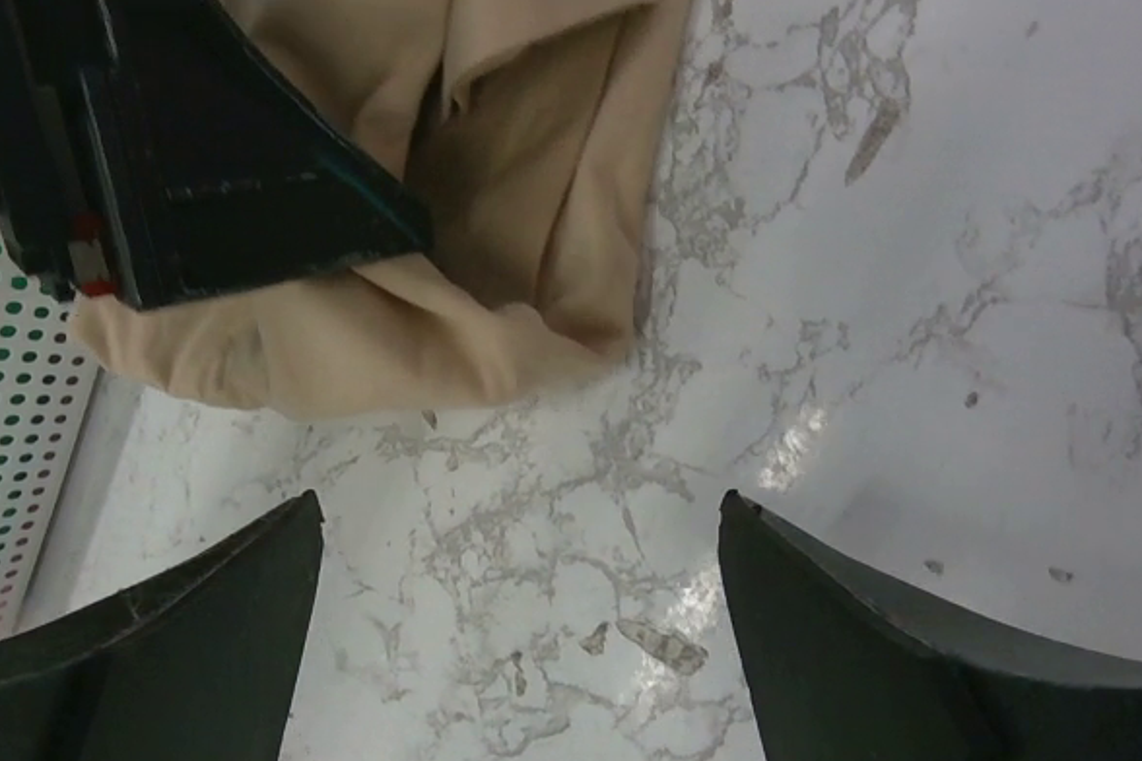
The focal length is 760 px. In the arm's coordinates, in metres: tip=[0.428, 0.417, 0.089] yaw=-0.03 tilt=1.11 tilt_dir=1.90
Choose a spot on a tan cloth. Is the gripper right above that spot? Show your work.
Tan cloth: at (552, 39)
Where the gripper would land: (667, 515)
Gap right in the picture ≈ -0.018 m
Gap up in the picture ≈ 0.132 m
Picture right, in the arm's axes = (cos(yaw), sin(yaw)) = (cos(-0.03), sin(-0.03)) = (1.000, -0.030)
Picture up, in the arm's axes = (-sin(yaw), cos(yaw)) = (0.030, 1.000)
Move = gap right * picture right + gap up * picture up = -0.018 * (1.000, -0.030) + 0.132 * (0.030, 1.000) = (-0.014, 0.133) m
Goal = tip + move = (0.428, 0.417) + (-0.014, 0.133) = (0.414, 0.550) m
Length of the move = sqrt((-0.014)^2 + 0.133^2) = 0.134 m
Lined up (within 0.02 m)? 0.134 >= 0.02, so no
